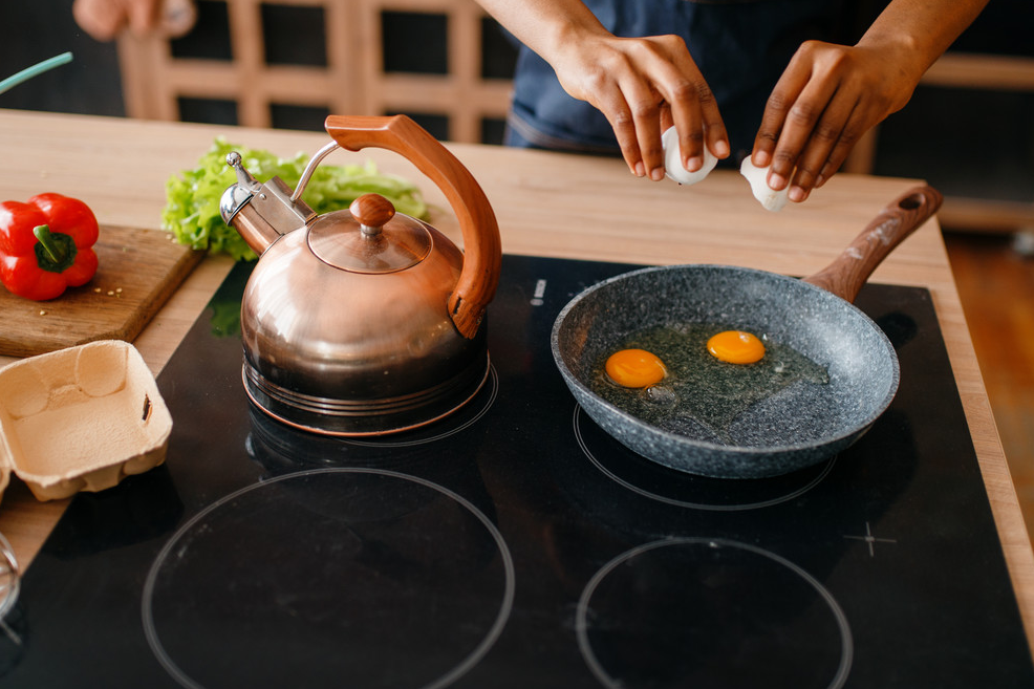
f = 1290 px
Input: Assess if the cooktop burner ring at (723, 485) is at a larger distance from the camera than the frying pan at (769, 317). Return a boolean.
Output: False
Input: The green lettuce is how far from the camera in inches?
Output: I'd estimate 45.0 in.
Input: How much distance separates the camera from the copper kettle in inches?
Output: 33.8 in from the camera.
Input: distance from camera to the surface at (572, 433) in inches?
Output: I'd say 35.8 in.
